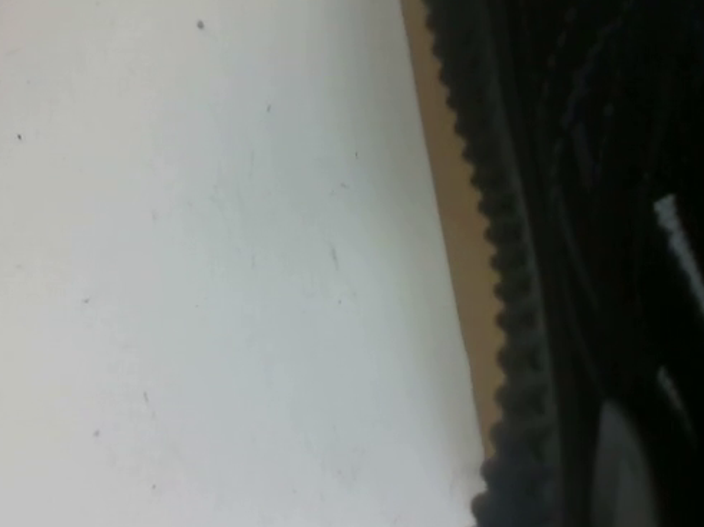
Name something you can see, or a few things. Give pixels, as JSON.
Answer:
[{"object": "ribbed sole", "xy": [512, 311]}]

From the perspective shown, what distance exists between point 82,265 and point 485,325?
0.185 metres

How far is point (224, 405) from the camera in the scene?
37.5 cm

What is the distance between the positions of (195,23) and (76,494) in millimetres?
214

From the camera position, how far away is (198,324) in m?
0.376

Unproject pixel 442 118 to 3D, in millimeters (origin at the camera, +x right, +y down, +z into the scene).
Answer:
(43, -69, 413)

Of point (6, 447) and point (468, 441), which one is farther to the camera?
point (468, 441)

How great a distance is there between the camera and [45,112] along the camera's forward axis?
0.362 meters

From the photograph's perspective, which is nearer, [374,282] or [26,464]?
[26,464]

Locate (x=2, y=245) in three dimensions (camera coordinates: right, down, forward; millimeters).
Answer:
(-140, -7, 346)

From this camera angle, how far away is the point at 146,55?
0.385 meters

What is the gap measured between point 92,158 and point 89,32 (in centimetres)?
5.6

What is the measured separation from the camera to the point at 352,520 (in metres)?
0.392

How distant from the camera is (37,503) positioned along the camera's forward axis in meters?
0.336

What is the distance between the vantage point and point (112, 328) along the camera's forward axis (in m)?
0.359

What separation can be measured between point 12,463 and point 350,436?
147 mm

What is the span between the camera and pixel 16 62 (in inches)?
14.19
